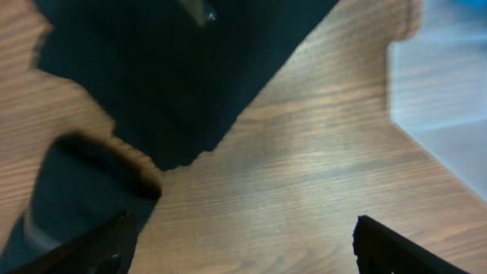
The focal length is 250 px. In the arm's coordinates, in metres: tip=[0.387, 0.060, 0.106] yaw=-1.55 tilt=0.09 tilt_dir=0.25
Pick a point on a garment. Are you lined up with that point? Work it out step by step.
Garment: pixel (173, 73)
Where the gripper would land: (246, 128)
Error right in the image ≈ -0.056 m
Error up in the image ≈ 0.043 m
Image right, in the arm's axes = (cos(yaw), sin(yaw)) = (cos(-1.55), sin(-1.55)) = (0.021, -1.000)
Image up, in the arm's axes = (-sin(yaw), cos(yaw)) = (1.000, 0.021)
Move = error right · image right + error up · image up = -0.056 · (0.021, -1.000) + 0.043 · (1.000, 0.021) = (0.042, 0.057) m
Target = tip + move = (0.387, 0.060) + (0.042, 0.057) = (0.429, 0.117) m
Distance to move = √(0.042² + 0.057²) = 0.071 m
Lined up (within 0.02 m)? 0.071 ≥ 0.02, so no
